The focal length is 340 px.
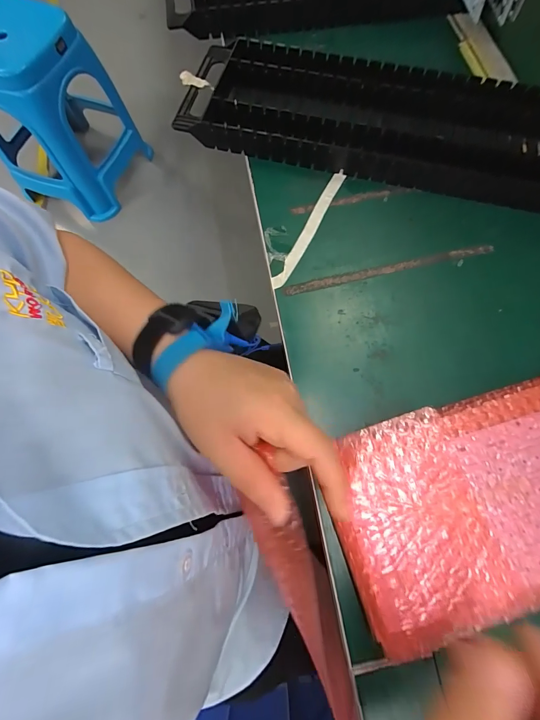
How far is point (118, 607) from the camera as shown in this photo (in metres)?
0.157

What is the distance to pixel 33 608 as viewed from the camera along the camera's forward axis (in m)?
0.139

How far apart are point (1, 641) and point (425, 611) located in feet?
0.717

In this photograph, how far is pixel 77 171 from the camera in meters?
1.044

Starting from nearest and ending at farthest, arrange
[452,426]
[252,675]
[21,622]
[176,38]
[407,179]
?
[21,622] < [452,426] < [407,179] < [252,675] < [176,38]

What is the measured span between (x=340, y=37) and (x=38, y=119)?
3.040 feet

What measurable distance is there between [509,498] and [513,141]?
0.364m

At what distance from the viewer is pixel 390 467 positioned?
246mm

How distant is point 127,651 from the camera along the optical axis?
0.510 feet

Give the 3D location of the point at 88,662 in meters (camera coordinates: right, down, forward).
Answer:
(-0.069, 0.113, 0.145)

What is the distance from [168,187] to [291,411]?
1.467 meters

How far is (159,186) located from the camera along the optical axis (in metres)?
1.346

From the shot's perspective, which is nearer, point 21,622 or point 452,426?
point 21,622

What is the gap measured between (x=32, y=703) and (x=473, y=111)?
1.735 ft

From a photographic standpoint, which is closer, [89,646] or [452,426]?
[89,646]

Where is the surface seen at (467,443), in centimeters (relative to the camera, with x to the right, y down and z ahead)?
(14.4, 5.7, 25.3)

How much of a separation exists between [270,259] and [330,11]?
0.368 m

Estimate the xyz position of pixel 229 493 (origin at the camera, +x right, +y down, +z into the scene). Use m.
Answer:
(-0.035, 0.111, 0.308)

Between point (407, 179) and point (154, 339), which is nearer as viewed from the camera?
point (154, 339)

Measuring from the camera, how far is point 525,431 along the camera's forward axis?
0.254 m

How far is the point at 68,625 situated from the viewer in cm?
14.4

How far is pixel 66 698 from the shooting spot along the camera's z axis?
137 mm

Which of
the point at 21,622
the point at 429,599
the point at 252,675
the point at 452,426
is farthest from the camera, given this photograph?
the point at 252,675
